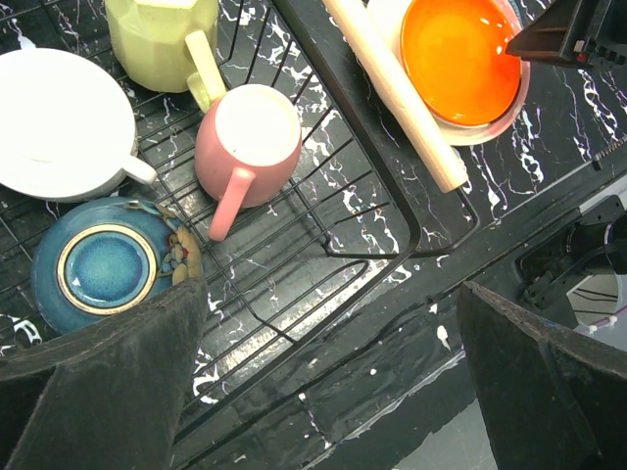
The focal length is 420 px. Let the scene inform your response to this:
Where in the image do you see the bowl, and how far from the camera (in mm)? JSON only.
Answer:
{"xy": [111, 264], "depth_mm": 289}

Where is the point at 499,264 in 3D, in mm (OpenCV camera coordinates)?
(224, 36, 496)

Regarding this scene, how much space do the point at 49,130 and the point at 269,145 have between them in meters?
0.154

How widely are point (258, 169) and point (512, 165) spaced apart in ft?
1.186

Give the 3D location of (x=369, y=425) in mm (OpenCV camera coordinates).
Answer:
(58, 193, 423)

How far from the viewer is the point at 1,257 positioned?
1.149 feet

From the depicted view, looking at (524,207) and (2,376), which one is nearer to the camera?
(2,376)

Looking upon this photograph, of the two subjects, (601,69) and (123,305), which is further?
(601,69)

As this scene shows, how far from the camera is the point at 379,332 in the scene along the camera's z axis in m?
0.443

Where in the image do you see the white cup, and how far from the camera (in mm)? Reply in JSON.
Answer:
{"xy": [42, 122], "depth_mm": 300}

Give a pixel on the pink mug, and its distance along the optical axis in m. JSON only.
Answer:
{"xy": [248, 142], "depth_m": 0.286}

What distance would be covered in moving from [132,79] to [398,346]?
1.172 feet

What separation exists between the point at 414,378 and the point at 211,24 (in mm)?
379

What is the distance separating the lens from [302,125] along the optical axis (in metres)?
0.436

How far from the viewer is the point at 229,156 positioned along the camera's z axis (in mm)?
284

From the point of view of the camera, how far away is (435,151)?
24.8 centimetres

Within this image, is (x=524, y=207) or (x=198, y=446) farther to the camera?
(x=524, y=207)

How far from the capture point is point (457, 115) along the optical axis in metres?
0.437

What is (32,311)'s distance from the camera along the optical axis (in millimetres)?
352

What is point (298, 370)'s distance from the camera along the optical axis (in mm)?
417
